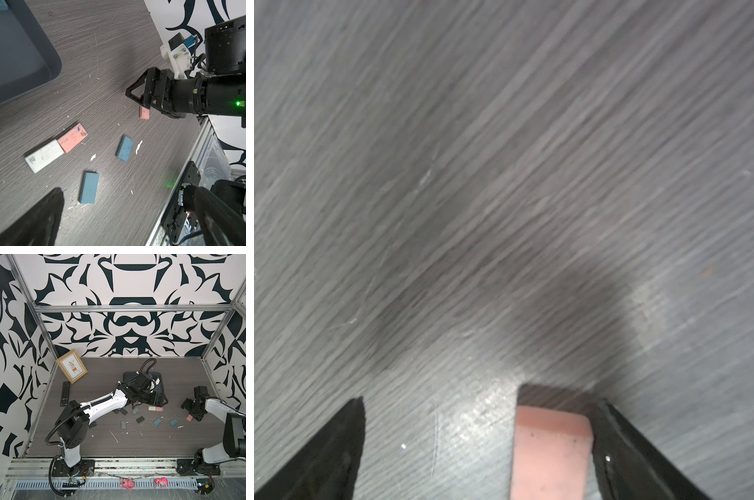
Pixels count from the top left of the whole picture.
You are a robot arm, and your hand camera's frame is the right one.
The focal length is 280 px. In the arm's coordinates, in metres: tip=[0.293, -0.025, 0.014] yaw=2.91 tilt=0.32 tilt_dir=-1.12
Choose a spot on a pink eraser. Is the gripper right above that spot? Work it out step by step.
Pink eraser: at (550, 454)
Spot straight below the gripper: (489, 401)
Error right in the picture ≈ 0.021 m
Error up in the picture ≈ -0.008 m
Picture right, in the arm's axes = (cos(yaw), sin(yaw)) = (cos(2.91), sin(2.91)) = (-0.973, 0.230)
Picture up, in the arm's axes = (-sin(yaw), cos(yaw)) = (-0.230, -0.973)
Move = error right · picture right + error up · picture up = 0.021 · (-0.973, 0.230) + (-0.008) · (-0.230, -0.973) = (-0.019, 0.013) m
Goal = tip + move = (0.293, -0.025) + (-0.019, 0.013) = (0.274, -0.012) m
Length of the move = √((-0.019)² + 0.013²) = 0.023 m
Lined up (within 0.02 m)? 0.023 ≥ 0.02, so no
